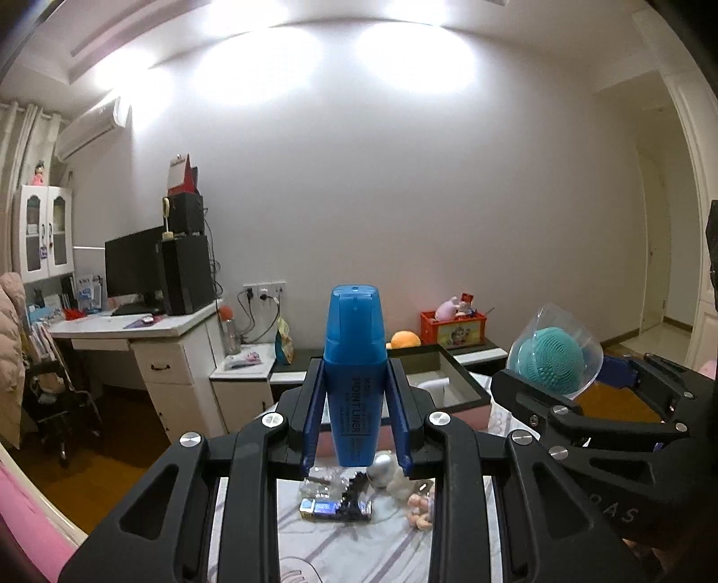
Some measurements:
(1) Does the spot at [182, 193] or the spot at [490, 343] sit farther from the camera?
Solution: the spot at [490, 343]
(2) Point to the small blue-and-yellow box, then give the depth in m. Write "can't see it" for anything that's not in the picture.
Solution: [321, 508], 0.2 m
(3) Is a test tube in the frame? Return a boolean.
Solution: false
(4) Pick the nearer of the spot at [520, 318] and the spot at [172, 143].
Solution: the spot at [172, 143]
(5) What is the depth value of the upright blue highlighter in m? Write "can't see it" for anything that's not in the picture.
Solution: ~0.1 m
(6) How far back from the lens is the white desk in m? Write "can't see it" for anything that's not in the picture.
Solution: ~0.9 m
